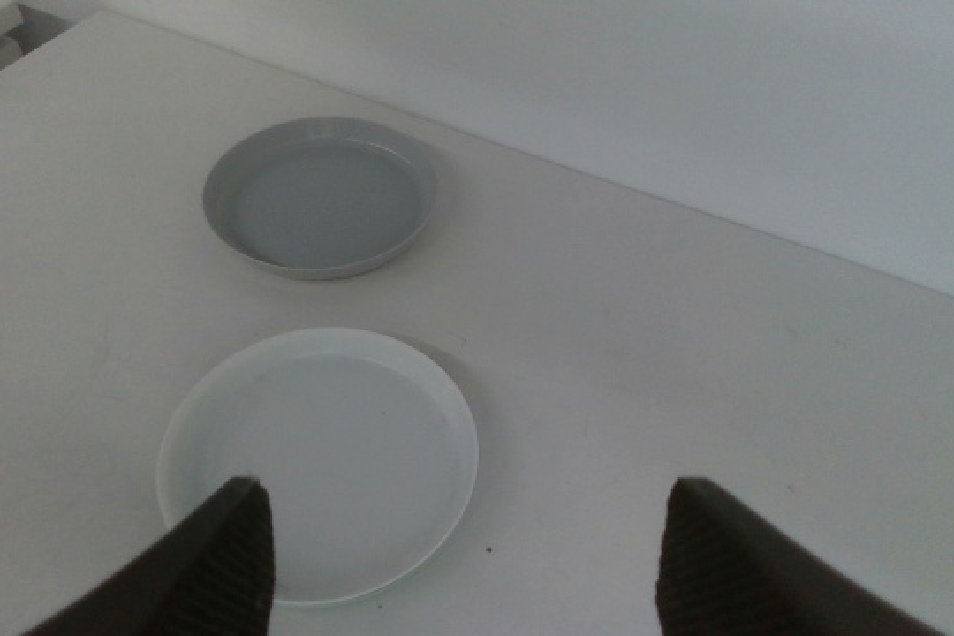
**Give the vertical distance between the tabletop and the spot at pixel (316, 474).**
0.0 cm

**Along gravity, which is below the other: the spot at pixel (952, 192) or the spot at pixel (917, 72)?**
the spot at pixel (952, 192)

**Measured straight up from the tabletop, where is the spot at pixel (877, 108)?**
12.4 cm

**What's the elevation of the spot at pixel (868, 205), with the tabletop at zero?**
4.9 cm

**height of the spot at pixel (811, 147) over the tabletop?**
8.1 cm

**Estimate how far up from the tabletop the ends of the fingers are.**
33.0 cm

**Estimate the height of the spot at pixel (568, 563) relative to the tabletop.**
0.0 cm

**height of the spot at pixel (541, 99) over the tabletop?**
5.3 cm

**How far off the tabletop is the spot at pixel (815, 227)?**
1.6 cm

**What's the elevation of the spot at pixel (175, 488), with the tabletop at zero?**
1.6 cm

